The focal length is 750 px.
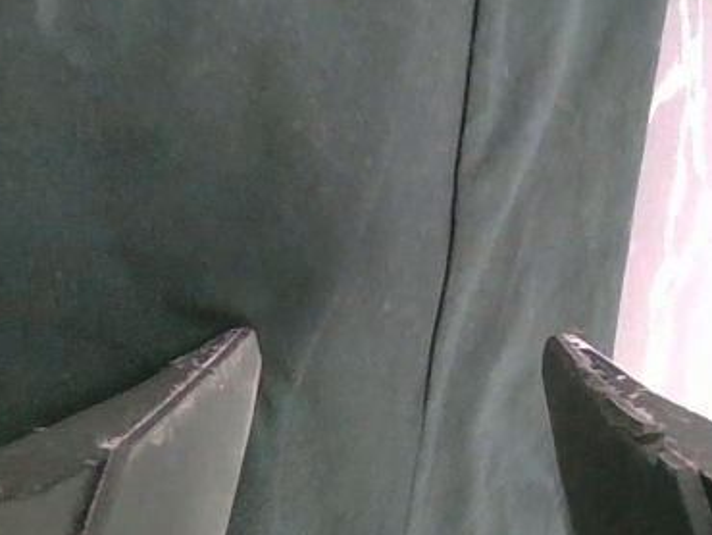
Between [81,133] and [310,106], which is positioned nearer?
[81,133]

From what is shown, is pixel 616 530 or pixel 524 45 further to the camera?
pixel 524 45

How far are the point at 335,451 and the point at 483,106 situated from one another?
9.2 cm

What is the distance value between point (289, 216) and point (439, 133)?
2.00 inches

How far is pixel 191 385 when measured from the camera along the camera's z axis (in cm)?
11.4

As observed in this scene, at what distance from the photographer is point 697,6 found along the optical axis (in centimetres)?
26.4

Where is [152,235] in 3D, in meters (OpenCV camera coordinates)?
(-0.034, -0.005, 0.129)

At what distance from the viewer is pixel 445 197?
0.185 m

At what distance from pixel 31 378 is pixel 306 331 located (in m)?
0.056

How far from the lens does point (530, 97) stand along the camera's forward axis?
0.659ft

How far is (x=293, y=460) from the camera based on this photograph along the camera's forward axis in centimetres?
16.3

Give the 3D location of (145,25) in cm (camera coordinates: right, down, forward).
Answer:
(-3.4, -3.9, 12.3)

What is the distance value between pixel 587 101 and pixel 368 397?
0.377 ft

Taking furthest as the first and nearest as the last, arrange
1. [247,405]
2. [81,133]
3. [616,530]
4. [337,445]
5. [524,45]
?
[524,45], [337,445], [247,405], [81,133], [616,530]

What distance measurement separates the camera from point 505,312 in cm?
21.1

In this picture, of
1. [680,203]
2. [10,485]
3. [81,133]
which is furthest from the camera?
[680,203]

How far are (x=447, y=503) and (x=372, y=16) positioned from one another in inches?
5.19

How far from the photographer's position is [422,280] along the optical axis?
18.4cm

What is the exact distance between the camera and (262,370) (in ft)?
0.497

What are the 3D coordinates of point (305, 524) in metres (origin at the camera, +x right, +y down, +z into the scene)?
(-0.011, 0.058, 0.170)

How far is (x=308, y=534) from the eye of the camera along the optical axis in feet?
0.564

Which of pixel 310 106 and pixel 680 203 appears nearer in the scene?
pixel 310 106

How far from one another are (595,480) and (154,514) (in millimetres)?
63
